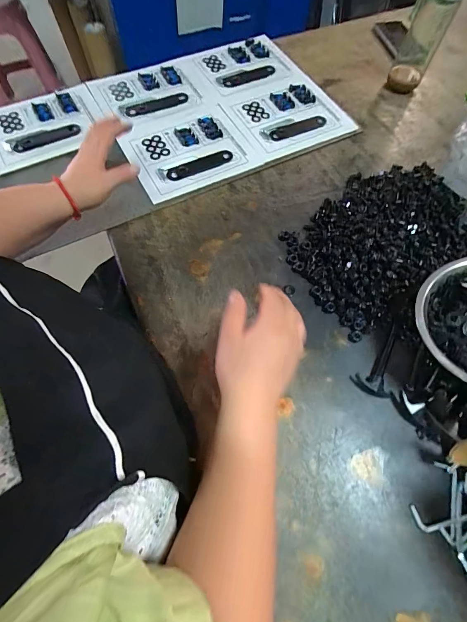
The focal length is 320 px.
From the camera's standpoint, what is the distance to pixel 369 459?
40.2cm

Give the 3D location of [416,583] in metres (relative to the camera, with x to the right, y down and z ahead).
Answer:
(0.201, 0.299, 0.352)

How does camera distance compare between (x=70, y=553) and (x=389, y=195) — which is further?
(x=389, y=195)

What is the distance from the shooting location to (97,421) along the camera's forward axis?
21.6cm

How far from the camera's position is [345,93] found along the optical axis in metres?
0.717

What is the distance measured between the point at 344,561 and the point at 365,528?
0.043 m

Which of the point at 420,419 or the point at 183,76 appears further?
the point at 183,76

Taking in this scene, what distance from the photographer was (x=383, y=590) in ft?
1.140

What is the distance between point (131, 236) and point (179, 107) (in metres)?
0.337

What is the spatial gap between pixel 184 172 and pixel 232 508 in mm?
539

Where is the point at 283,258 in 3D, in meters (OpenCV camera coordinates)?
(0.082, -0.085, 0.522)

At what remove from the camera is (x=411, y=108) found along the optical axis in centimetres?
71.7

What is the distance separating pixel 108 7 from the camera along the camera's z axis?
1.358 m

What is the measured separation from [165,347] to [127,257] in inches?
6.80

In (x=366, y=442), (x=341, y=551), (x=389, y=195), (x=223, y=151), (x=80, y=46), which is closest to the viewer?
(x=341, y=551)

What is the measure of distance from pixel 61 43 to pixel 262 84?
1.514 meters

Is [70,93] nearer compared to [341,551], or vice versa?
[341,551]

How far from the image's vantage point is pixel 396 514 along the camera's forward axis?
379 millimetres

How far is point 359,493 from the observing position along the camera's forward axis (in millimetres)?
385

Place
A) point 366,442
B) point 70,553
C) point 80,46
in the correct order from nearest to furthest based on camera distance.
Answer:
point 70,553, point 366,442, point 80,46

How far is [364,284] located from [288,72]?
1.878ft

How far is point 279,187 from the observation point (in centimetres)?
60.1

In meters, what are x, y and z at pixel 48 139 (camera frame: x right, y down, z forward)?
(-0.354, -0.330, 0.616)
